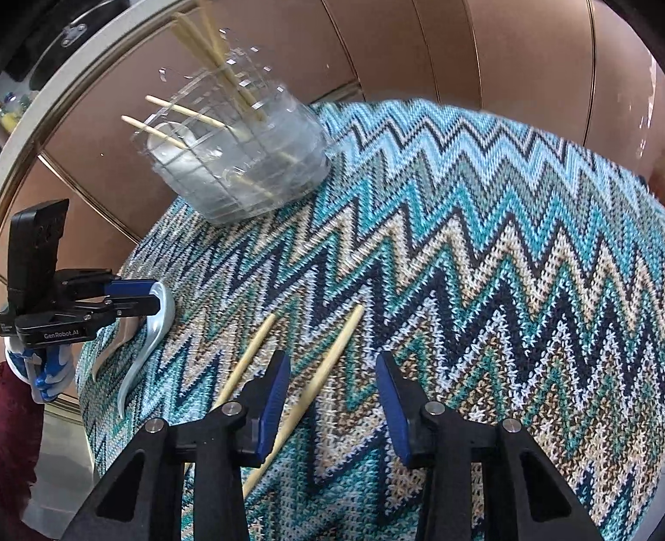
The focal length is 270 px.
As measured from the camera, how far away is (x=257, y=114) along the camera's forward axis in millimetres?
157

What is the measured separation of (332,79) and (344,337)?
0.543m

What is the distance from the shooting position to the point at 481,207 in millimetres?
157

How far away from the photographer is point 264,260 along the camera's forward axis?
0.658 feet

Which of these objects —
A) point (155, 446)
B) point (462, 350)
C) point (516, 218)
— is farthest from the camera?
point (516, 218)

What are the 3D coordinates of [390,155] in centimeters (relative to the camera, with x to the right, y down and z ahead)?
(5.1, -10.3, 21.9)

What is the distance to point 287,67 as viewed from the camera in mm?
390

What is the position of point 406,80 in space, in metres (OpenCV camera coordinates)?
(0.197, -0.516, 0.559)

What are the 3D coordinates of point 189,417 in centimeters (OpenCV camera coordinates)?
(-10.4, 10.4, 14.9)

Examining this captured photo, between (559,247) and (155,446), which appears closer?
(155,446)

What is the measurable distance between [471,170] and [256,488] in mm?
265

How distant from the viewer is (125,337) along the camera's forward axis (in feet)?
0.699

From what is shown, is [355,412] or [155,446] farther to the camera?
[355,412]

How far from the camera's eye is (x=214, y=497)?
0.125 ft

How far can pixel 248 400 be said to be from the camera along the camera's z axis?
0.078m

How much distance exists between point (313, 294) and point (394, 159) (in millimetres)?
138

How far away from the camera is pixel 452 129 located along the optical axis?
21.3 cm

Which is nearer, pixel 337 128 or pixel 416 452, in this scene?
pixel 416 452

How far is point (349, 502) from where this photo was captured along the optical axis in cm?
9.3

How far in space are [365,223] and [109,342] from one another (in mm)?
336

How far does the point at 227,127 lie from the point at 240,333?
14.5 centimetres

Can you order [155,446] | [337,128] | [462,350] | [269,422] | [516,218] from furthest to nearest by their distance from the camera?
[337,128], [516,218], [462,350], [269,422], [155,446]

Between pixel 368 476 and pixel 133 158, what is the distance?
1.646 feet
